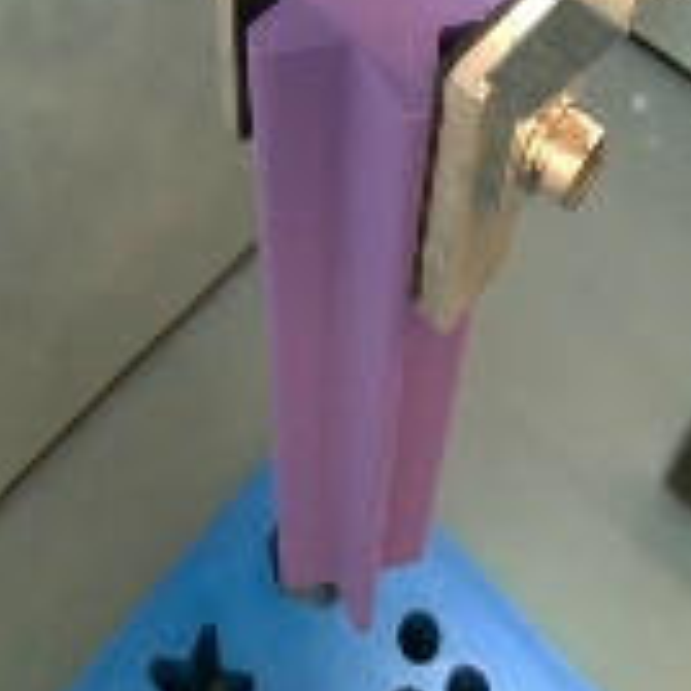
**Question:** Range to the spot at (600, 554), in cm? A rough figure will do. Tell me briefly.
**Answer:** 42 cm or so.

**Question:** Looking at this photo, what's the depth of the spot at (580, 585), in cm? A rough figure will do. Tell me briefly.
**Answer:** Maybe 42 cm.

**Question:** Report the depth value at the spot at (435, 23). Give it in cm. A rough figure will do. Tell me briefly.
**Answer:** Maybe 13 cm.

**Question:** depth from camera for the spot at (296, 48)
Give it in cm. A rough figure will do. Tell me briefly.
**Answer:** Estimated at 13 cm.

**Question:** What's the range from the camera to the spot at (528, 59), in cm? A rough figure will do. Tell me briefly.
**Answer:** Its depth is about 11 cm.

